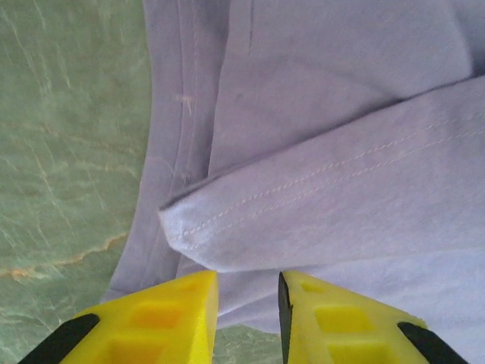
* **fingertip-to-folded hem at (230, 220) lateral offset:** 0.7 centimeters to the left.
